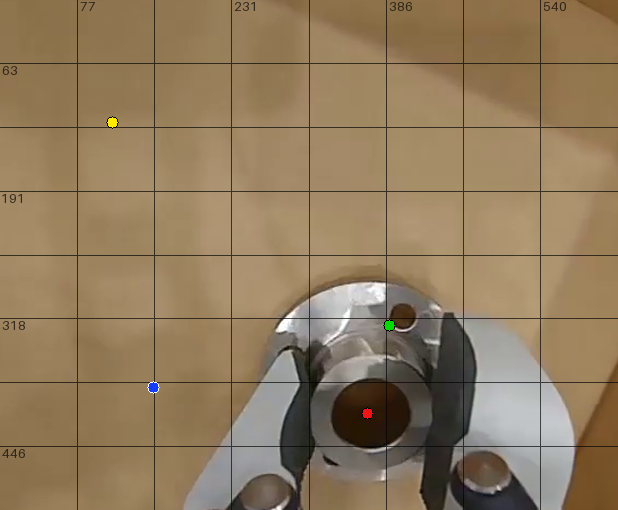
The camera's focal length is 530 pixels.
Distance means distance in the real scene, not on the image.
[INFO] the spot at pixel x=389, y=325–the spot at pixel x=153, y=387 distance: 6.2 cm.
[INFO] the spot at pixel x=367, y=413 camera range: 12.9 cm.
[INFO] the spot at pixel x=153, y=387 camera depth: 13.7 cm.
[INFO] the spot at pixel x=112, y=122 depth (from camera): 12.4 cm.
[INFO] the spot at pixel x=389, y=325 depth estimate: 13.2 cm.
